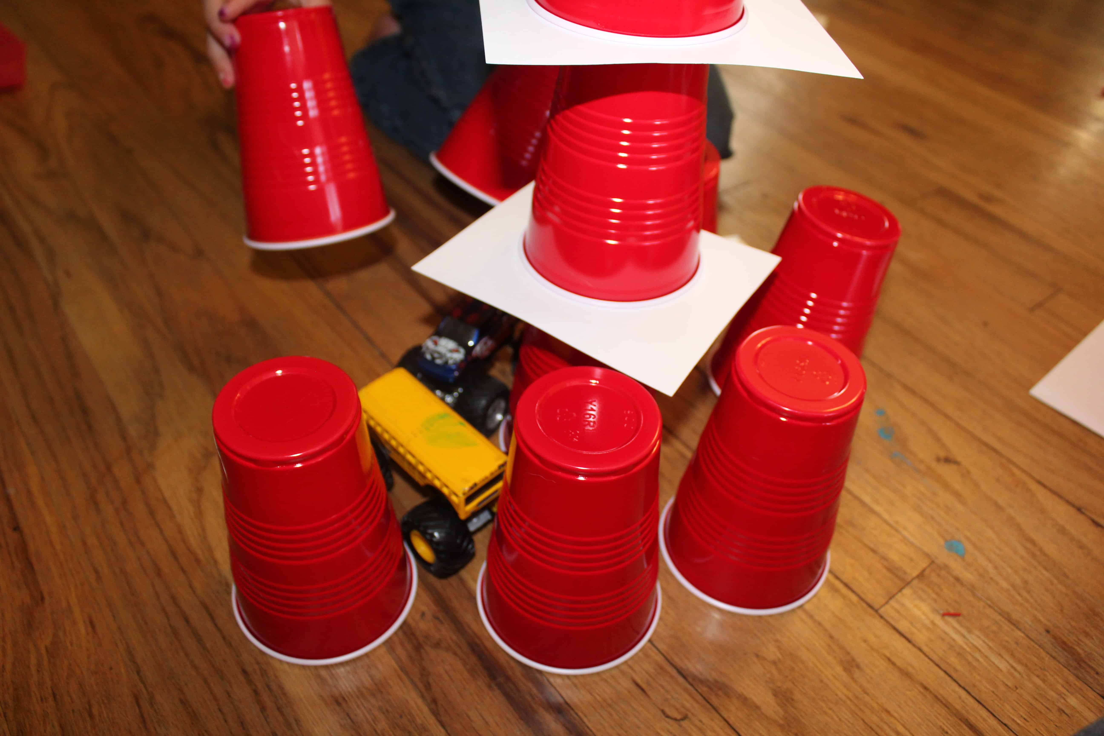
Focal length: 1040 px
the yellow toy school bus camera depth: 53.4 cm
the upside-down red cup at pixel (582, 554) camera range: 46.6 cm
